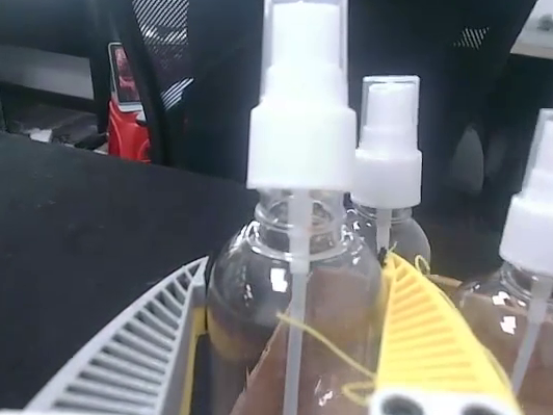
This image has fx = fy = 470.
How far away does point (x=271, y=312) sit from the point where this was shot? Reply in plain English.

Close to 10.4 centimeters.

Estimate depth: point (x=23, y=197). Reply in plain English.

Roughly 33.9 centimeters.

If I'm looking through this camera, how far away is point (x=95, y=396)? Reply in plain English.

Roughly 8.2 centimeters.

Depth-wise, which is further back, point (x=273, y=311) or point (x=3, y=244)? Reply in plain English.

Point (x=3, y=244) is further.

Quick one: point (x=536, y=359) or point (x=323, y=334), which is farther out from the camera? Reply in plain English.

Looks like point (x=536, y=359).

